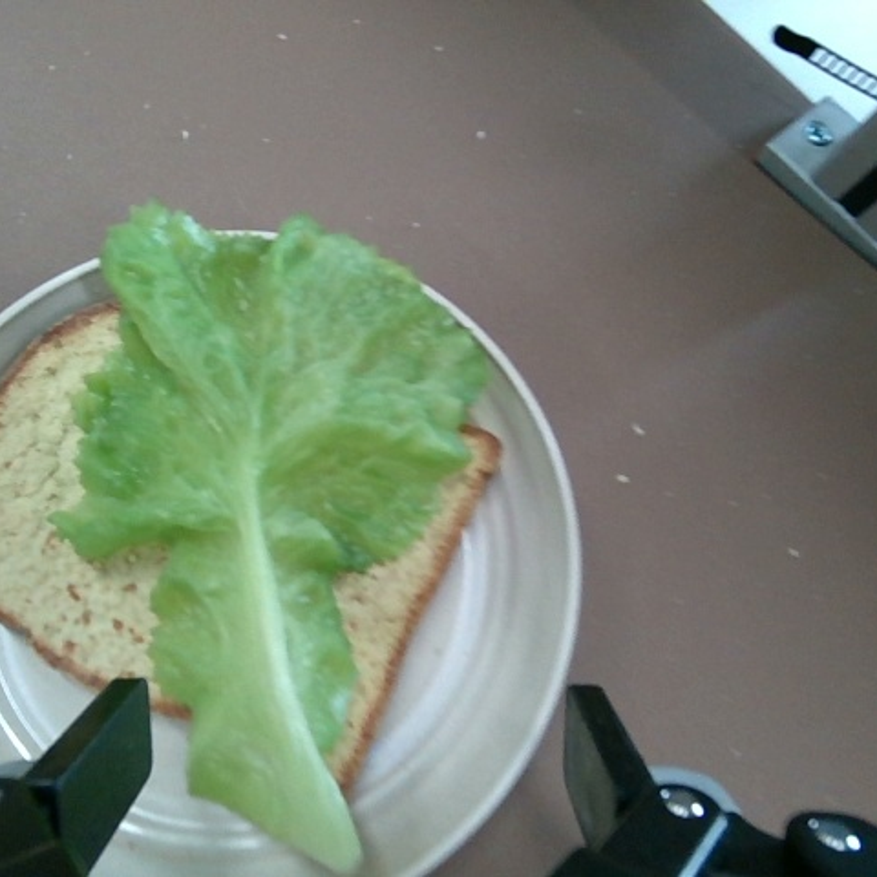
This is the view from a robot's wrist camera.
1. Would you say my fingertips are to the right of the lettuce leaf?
Yes
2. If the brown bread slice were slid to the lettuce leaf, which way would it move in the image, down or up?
up
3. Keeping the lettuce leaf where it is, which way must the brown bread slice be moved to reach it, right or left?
right
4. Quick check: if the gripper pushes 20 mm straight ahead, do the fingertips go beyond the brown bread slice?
No
